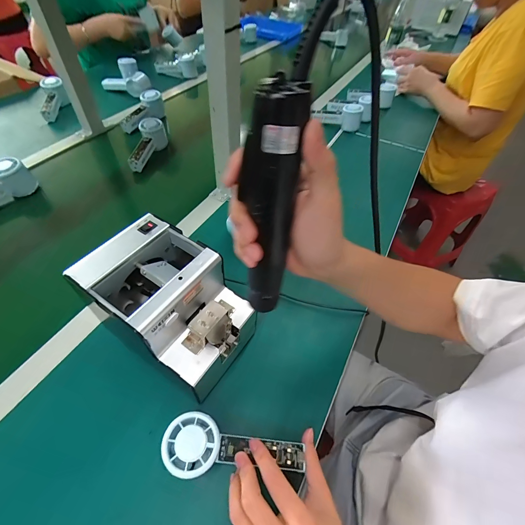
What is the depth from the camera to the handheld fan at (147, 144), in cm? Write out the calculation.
Opposite edges: (156, 117), (139, 173)
True size parallel to the image plane ≈ 14.2 cm
Size in the image = sqrt((156 - 139)^2 + (173 - 117)^2) = 59 px
Focal length ≈ 280 px
Distance = focal length * true size / size in the image = 280 * 14.2 / 59 = 67.4 cm
